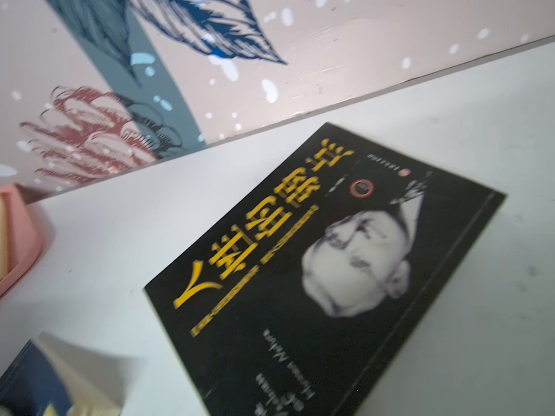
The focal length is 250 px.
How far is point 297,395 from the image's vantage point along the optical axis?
13.7cm

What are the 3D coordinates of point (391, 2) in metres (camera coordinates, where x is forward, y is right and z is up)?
(0.237, 0.106, 0.179)

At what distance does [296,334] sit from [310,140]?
0.573 feet

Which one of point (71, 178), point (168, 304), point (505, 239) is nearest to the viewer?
point (505, 239)

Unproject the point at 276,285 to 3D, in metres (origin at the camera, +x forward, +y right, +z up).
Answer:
(0.167, -0.001, -0.048)

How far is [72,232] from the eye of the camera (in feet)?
0.901

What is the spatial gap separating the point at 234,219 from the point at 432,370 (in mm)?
157

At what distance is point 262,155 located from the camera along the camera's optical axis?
0.886 ft

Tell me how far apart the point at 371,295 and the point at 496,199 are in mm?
96

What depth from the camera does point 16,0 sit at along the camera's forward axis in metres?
0.234

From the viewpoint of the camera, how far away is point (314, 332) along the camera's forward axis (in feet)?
0.484

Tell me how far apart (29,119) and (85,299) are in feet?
0.801

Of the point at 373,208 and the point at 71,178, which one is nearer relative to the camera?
the point at 373,208

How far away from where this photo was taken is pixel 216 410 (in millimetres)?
142

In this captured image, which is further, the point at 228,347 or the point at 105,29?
the point at 105,29

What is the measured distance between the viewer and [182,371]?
15.7 centimetres

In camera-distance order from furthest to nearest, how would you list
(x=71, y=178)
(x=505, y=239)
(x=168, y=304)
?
(x=71, y=178), (x=168, y=304), (x=505, y=239)

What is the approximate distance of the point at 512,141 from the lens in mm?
183

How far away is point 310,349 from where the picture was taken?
0.473 feet

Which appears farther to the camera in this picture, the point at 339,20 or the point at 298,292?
the point at 339,20

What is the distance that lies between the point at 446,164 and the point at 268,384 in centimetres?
18.4

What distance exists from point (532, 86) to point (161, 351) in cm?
35.3

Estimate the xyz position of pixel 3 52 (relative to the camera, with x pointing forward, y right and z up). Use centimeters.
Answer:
(25.7, -29.7, 15.8)
